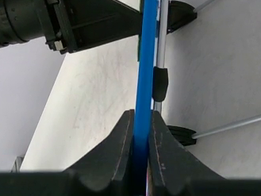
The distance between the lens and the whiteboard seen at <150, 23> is 13.0 cm.
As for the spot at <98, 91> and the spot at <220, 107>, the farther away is the spot at <98, 91>.
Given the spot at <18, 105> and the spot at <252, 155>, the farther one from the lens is the spot at <18, 105>.
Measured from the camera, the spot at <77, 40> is 30.4 cm away.
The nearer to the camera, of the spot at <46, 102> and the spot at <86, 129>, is the spot at <86, 129>.
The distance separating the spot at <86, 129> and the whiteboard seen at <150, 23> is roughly 41.4 cm.
